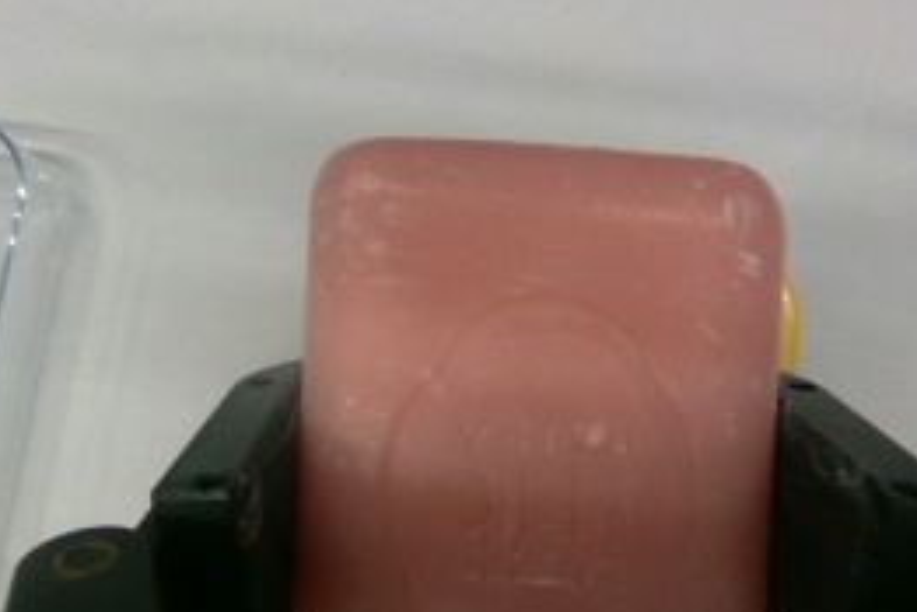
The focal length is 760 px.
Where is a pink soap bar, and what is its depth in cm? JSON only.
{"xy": [544, 302], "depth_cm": 7.2}
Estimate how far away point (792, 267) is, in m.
0.187
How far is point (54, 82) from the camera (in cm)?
21.9
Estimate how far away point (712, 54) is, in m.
0.198
